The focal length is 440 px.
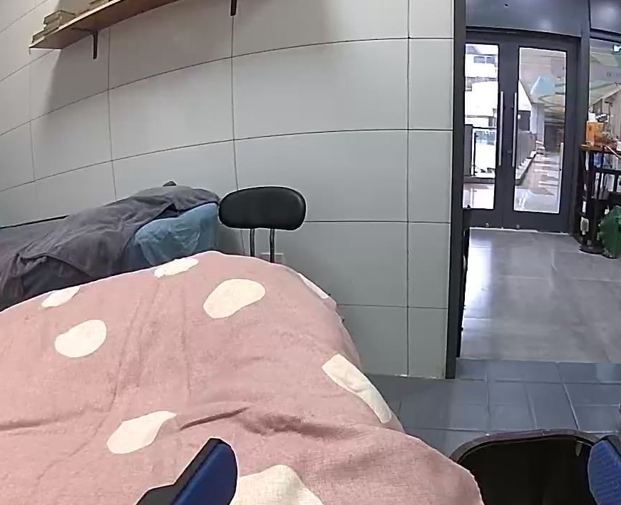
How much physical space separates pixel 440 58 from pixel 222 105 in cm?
74.7

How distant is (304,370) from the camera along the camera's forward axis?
322 millimetres

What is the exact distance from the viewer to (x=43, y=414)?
0.33 m

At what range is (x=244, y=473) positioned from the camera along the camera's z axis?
21.2 cm

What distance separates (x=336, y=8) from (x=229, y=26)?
38.3 cm

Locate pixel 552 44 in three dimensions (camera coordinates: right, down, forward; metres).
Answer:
(2.214, -2.188, 3.540)

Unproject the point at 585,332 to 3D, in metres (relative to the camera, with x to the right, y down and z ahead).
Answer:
(1.444, 0.393, 1.961)

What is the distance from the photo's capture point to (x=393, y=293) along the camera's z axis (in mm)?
1466

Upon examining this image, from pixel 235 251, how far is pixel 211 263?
91.9cm

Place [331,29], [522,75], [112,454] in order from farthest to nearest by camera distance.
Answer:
[522,75]
[331,29]
[112,454]

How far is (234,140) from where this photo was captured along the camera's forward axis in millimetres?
1502

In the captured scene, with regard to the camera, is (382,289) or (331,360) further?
(382,289)

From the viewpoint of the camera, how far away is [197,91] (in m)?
1.50

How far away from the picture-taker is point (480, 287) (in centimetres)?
267.5

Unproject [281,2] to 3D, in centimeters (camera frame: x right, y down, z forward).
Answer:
(-14.3, -84.5, 131.9)

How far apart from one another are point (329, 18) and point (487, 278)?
216.2cm

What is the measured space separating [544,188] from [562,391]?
3245mm

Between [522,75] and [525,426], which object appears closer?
[525,426]

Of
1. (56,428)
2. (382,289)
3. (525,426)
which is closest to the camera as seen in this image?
(56,428)

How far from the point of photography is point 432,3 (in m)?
1.17

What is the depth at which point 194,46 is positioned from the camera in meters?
1.46

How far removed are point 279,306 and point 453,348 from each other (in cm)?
118.0

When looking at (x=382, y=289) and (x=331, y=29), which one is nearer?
(x=331, y=29)
